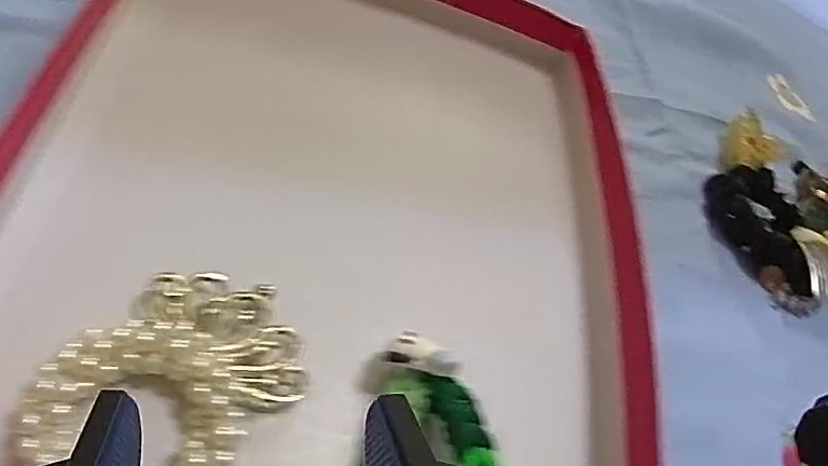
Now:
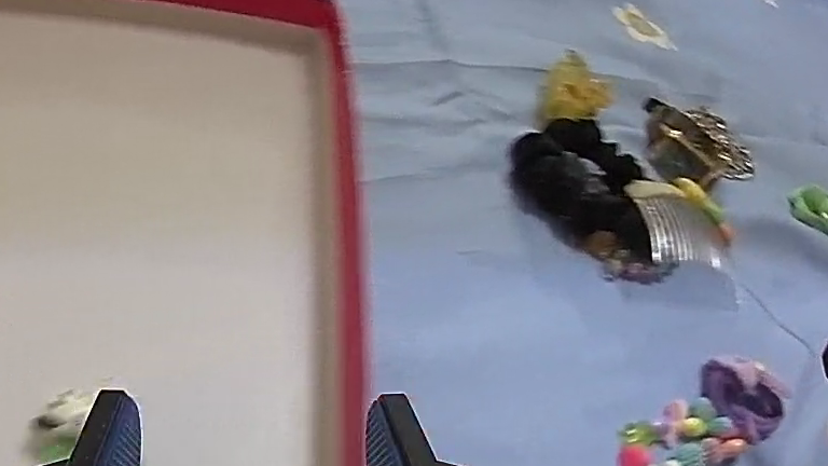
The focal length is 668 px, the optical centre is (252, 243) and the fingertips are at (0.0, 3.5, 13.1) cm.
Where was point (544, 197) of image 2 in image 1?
[731, 229]
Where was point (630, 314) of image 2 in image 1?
[788, 338]
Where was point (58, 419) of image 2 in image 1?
[409, 355]
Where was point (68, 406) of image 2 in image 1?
[417, 344]
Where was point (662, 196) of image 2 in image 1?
[817, 243]
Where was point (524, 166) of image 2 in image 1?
[718, 201]
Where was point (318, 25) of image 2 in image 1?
[568, 49]
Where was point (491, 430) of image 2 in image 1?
[698, 414]
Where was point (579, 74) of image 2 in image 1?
[756, 130]
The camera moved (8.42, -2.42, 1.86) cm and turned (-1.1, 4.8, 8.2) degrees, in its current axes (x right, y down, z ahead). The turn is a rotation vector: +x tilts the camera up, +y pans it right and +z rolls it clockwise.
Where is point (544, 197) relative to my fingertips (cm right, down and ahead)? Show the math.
Match in image 1: (731, 229)
Lens distortion: too large to triangulate
Depth by eye ≈ 26.4 cm
Right of the camera ≈ 12.4 cm
Down from the camera ≈ -2.0 cm
From the fingertips = (right, down, depth) - fingertips = (12.4, -2.0, 26.4) - (0.0, 3.5, 13.1) = (12.4, -5.5, 13.3) cm
Would the fingertips close on that exact spot? no
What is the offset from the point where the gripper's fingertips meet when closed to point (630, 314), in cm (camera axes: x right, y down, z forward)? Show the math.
Match in image 1: (788, 338)
Lens distortion: too large to triangulate
Depth by eye ≈ 24.7 cm
Right of the camera ≈ 15.9 cm
Down from the camera ≈ 3.0 cm
From the fingertips = (right, down, depth) - fingertips = (15.9, 3.0, 24.7) - (0.0, 3.5, 13.1) = (15.9, -0.5, 11.6) cm
Would the fingertips close on that exact spot? no
